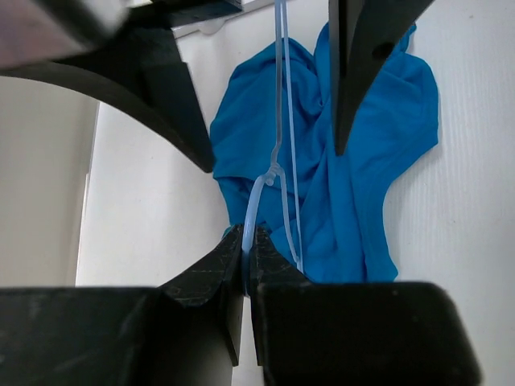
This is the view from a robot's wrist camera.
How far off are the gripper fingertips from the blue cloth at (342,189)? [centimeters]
About 21.5 cm straight-line.

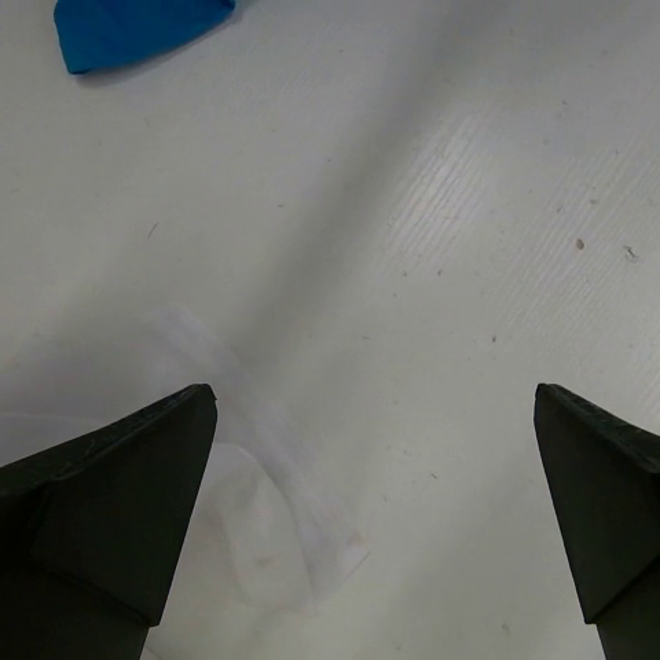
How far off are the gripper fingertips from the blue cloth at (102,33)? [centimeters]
About 31.8 cm straight-line.

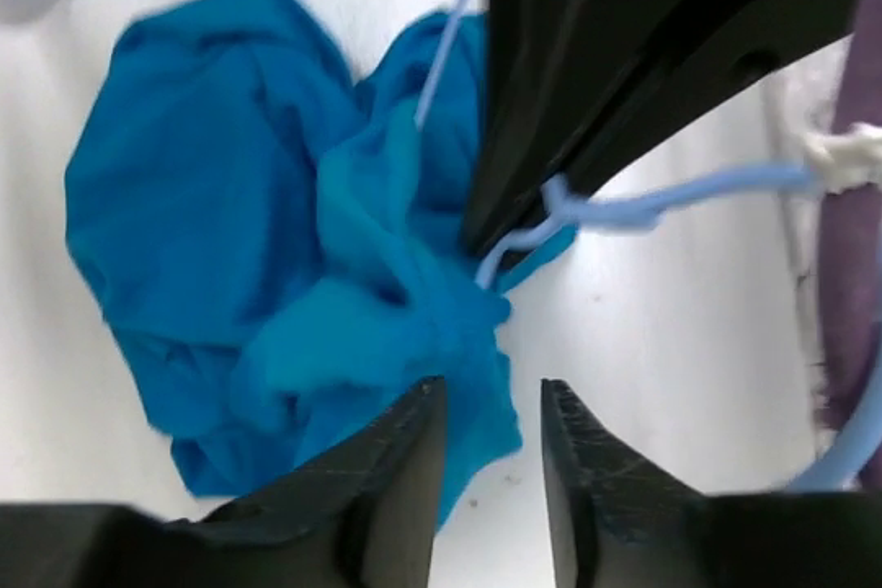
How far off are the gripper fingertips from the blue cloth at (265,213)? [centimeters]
About 23.0 cm straight-line.

